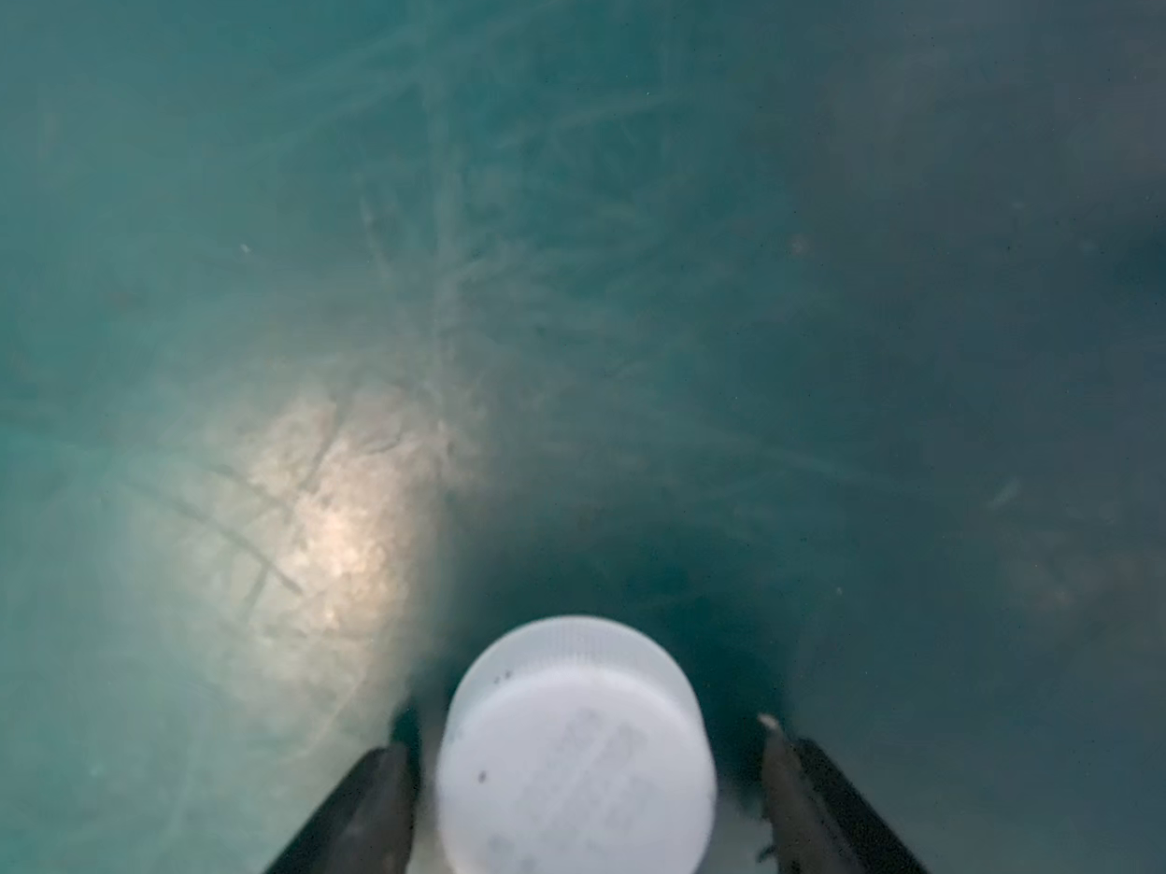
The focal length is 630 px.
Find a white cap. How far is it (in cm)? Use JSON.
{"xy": [578, 784], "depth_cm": 7.8}
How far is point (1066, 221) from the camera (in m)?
0.086
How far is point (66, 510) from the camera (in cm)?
8.9
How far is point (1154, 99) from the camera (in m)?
0.084
